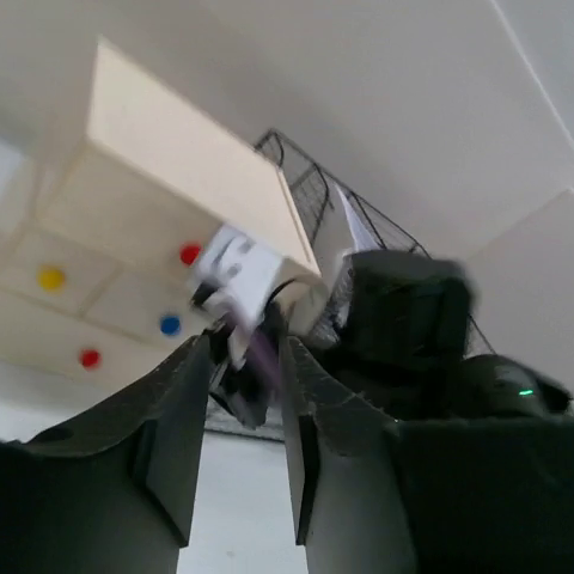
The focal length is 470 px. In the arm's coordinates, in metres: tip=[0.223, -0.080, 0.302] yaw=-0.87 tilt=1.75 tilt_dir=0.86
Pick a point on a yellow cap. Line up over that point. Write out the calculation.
Yellow cap: pixel (53, 278)
Going straight down, the gripper lands: left of the picture
Gap right in the picture ≈ -0.041 m (as if seen from straight overhead; perspective puts the point's pixel right of the landing spot)
Gap up in the picture ≈ 0.185 m
Picture right, in the arm's axes = (cos(yaw), sin(yaw)) = (cos(-0.87), sin(-0.87)) = (0.645, -0.764)
Picture up, in the arm's axes = (-sin(yaw), cos(yaw)) = (0.764, 0.645)
Move = gap right × picture right + gap up × picture up = -0.041 × (0.645, -0.764) + 0.185 × (0.764, 0.645) = (0.115, 0.151) m
Goal = tip + move = (0.223, -0.080) + (0.115, 0.151) = (0.338, 0.071) m
Length of the move = √(0.115² + 0.151²) = 0.190 m
Lined up before moving (within 0.02 m)? 0.190 ≥ 0.02, so no
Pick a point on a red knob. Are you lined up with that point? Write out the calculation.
Red knob: pixel (185, 254)
Going straight down, the gripper lands: left of the picture
Gap right in the picture ≈ 0.026 m
Gap up in the picture ≈ 0.202 m
Picture right, in the arm's axes = (cos(yaw), sin(yaw)) = (cos(-0.87), sin(-0.87)) = (0.645, -0.764)
Picture up, in the arm's axes = (-sin(yaw), cos(yaw)) = (0.764, 0.645)
Move = gap right × picture right + gap up × picture up = 0.026 × (0.645, -0.764) + 0.202 × (0.764, 0.645) = (0.171, 0.110) m
Goal = tip + move = (0.223, -0.080) + (0.171, 0.110) = (0.394, 0.030) m
Length of the move = √(0.171² + 0.110²) = 0.203 m
Lined up (within 0.02 m)? 0.203 ≥ 0.02, so no
